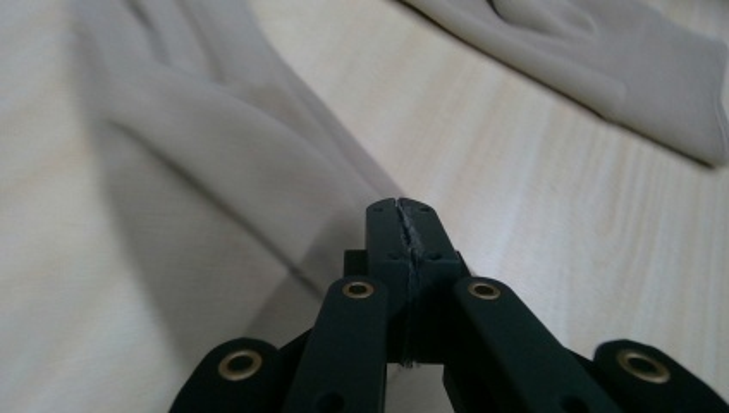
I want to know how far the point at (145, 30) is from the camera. The camera is 15.8 centimetres from the point at (145, 30).
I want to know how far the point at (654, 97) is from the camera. The camera is 19.2 centimetres from the point at (654, 97).
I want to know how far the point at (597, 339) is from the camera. The camera is 13.5 centimetres from the point at (597, 339).
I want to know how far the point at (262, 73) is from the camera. The camera is 15.9 centimetres from the point at (262, 73).
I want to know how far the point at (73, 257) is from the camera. The camera is 11.9 centimetres from the point at (73, 257).
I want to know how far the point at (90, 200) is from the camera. The camera is 12.6 centimetres from the point at (90, 200).
